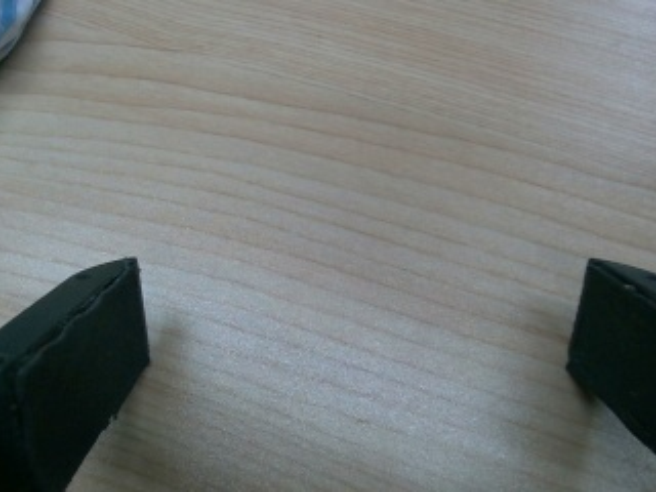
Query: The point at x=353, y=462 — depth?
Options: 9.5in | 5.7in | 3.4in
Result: 3.4in
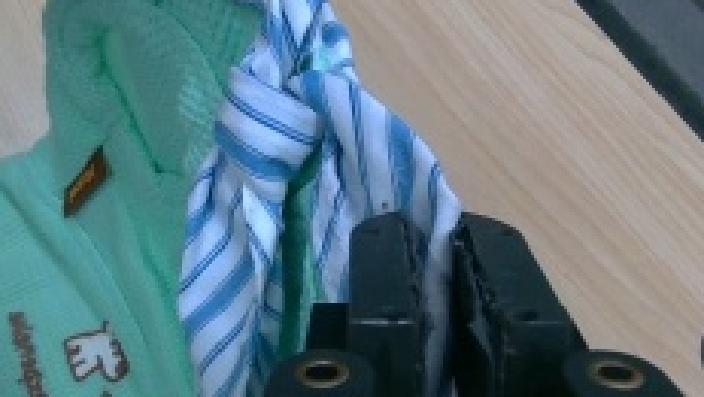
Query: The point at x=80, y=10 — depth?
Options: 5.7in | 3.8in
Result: 5.7in
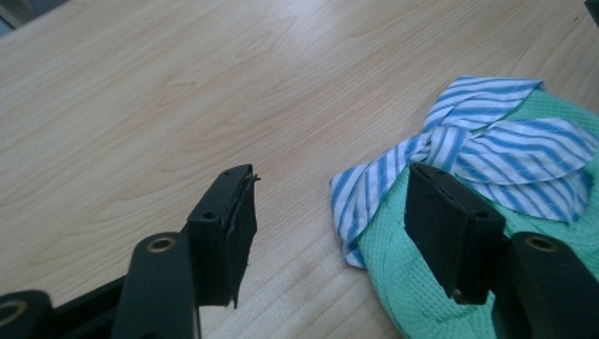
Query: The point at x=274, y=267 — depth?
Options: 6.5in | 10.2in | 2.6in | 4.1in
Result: 6.5in
